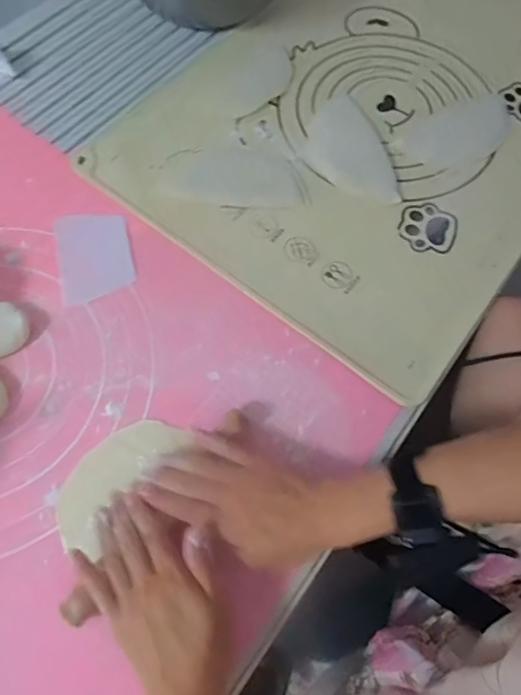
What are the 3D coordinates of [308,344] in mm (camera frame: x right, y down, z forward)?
(50, -3, 488)

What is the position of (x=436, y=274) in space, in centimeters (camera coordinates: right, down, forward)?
(20.2, -8.3, 53.2)

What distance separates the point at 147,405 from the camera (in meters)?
0.457

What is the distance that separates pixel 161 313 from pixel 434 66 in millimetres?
528

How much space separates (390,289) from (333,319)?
7.7 cm

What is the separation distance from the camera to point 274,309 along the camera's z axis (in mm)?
503

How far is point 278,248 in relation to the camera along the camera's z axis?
53.5 centimetres

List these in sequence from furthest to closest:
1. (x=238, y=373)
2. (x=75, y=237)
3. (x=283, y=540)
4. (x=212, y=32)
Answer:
(x=212, y=32)
(x=75, y=237)
(x=238, y=373)
(x=283, y=540)

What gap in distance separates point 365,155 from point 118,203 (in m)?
0.305

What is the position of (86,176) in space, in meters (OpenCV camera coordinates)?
(-0.208, -0.205, 0.557)

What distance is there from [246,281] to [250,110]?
255 millimetres

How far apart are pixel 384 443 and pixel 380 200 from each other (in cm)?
29.3

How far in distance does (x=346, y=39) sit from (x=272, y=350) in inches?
19.47

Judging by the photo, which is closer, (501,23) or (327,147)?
(327,147)

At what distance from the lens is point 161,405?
1.501ft

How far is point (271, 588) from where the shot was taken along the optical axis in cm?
38.6

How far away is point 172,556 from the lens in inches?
14.34

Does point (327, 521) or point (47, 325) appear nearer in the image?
point (327, 521)

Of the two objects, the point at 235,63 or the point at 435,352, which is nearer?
the point at 435,352

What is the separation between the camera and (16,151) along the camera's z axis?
0.569 m

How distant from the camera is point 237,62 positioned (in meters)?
0.626

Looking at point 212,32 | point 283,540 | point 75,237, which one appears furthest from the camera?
point 212,32

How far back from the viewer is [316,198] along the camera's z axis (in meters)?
0.558
